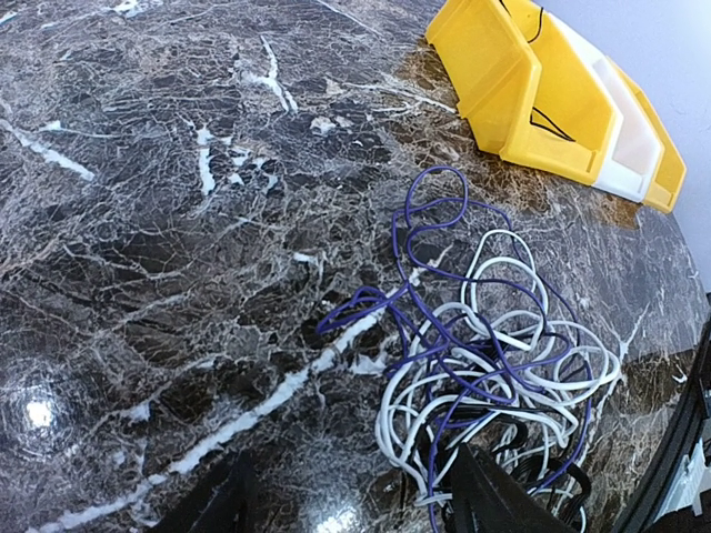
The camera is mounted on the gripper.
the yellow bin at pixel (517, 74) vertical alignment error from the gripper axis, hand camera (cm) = up: 11.6
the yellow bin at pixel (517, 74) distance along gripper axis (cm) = 17.3
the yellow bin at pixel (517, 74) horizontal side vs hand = right
